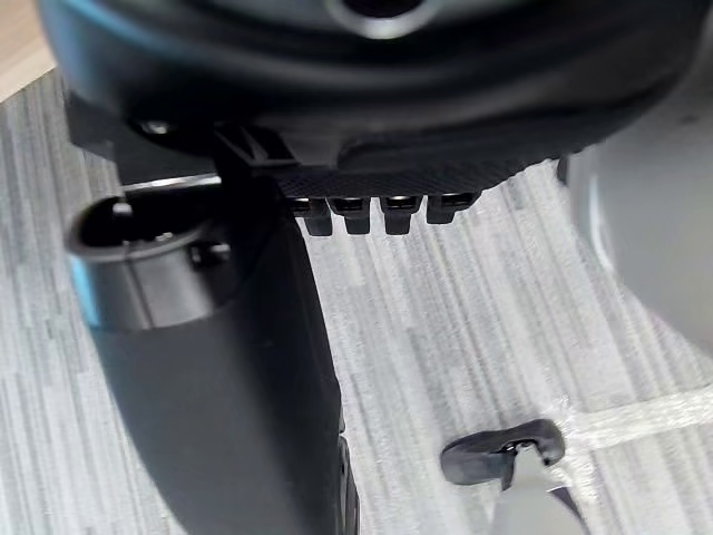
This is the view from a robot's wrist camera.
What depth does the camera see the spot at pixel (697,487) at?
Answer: ~19.2 inches
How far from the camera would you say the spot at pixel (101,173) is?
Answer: ~31.6 inches
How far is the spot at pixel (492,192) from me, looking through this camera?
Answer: ~23.3 inches
